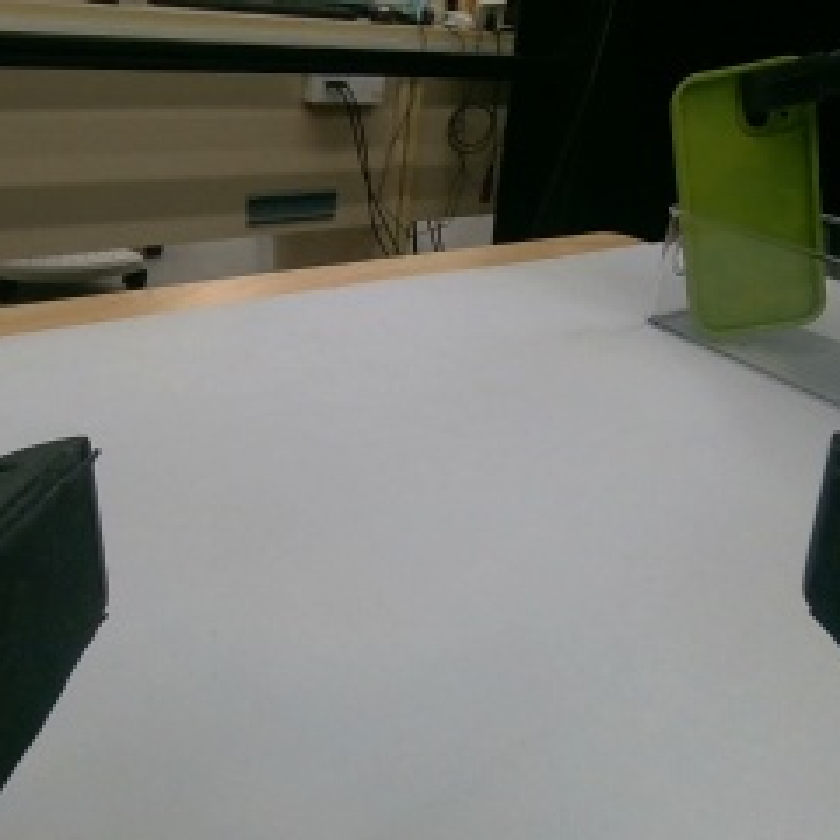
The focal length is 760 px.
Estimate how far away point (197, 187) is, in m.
1.485
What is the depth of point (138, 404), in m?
0.344
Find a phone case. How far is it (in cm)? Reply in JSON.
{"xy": [743, 166], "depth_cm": 45.1}
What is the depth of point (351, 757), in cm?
19.1
